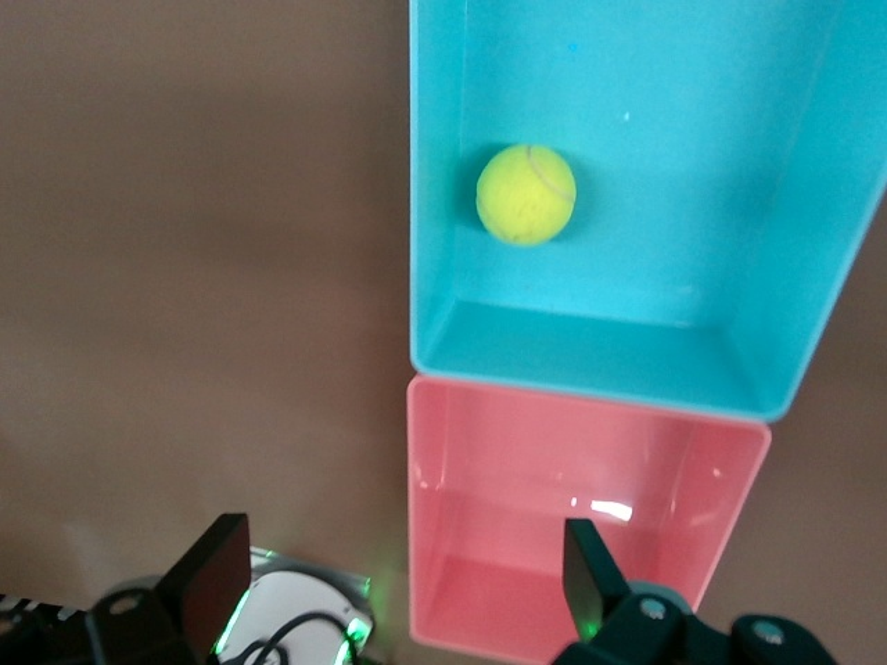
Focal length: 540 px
### For this photo, is the blue bin at 431,209 or the pink bin at 431,554 closer to the camera?
blue bin

### For the log: distance between the pink bin at 431,554 and the blue bin at 431,209? (in m)
0.364

### Give me the depth of the tennis ball at 527,193. (in m)
0.331

### Planning a pinch grasp on the tennis ball at 527,193: how wide is it? (in m)
0.064

